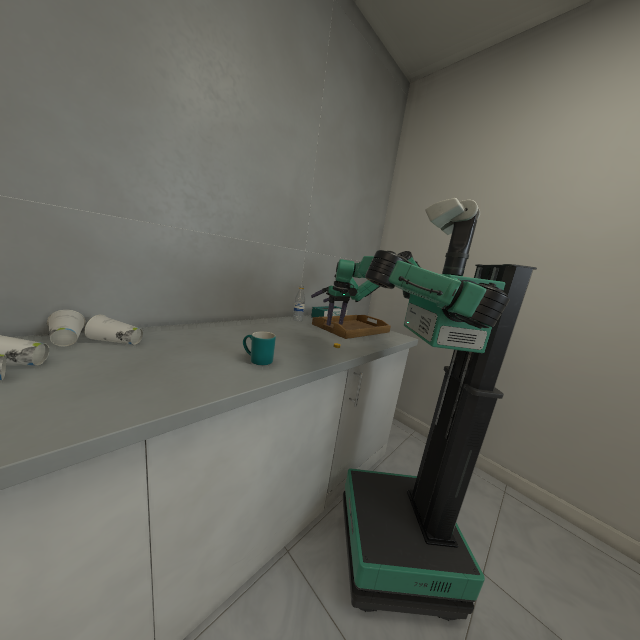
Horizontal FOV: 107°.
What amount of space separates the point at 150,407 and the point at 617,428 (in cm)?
199.3

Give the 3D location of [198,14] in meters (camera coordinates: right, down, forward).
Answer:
(-0.442, -1.112, 0.851)

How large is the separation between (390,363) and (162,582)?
114.8cm

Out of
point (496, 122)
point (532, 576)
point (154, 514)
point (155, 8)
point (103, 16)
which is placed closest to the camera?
point (154, 514)

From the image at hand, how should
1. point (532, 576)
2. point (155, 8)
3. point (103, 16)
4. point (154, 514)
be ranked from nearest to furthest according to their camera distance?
point (154, 514), point (103, 16), point (155, 8), point (532, 576)

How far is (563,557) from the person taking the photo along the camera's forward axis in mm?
1119

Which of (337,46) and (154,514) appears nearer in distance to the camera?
(154,514)

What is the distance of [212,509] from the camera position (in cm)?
68.7

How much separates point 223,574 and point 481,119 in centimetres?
258.8

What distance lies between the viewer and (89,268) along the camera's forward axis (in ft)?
2.697

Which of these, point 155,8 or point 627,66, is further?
point 627,66

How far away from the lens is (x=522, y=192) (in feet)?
4.431

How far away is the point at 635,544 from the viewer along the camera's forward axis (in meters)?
1.140

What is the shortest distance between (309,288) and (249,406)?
3.306ft

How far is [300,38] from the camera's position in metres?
1.121

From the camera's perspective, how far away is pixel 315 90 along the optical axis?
124.1cm

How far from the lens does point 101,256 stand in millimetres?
835

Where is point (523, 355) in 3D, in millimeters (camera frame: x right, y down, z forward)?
(1216, 212, 1398)

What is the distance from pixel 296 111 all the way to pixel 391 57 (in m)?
0.971

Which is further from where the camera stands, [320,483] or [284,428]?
[320,483]

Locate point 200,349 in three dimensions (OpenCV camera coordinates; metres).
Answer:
(-0.429, 0.106, 0.839)

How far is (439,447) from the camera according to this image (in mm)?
886

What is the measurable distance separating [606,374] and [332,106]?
6.674 feet
